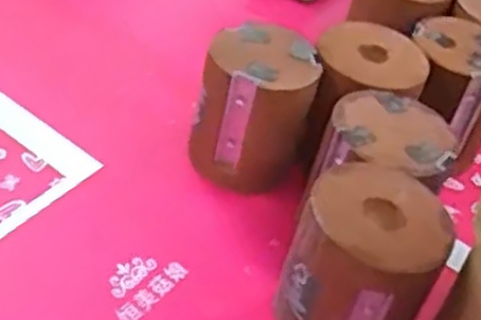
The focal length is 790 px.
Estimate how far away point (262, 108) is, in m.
0.542
